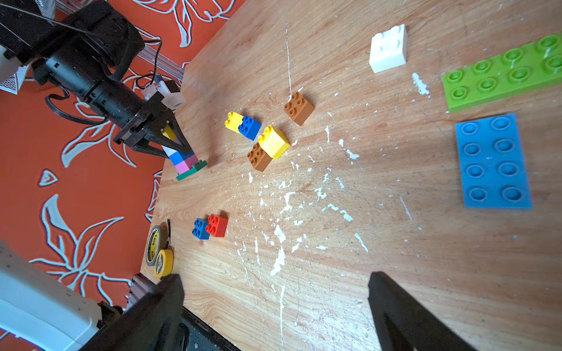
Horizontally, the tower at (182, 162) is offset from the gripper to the left.
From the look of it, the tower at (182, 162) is 0.379 meters from the camera.
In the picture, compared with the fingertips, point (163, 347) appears lower.
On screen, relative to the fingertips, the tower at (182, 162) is higher.
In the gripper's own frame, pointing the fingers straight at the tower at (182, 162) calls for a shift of 0.180 meters to the left and 0.067 meters down.
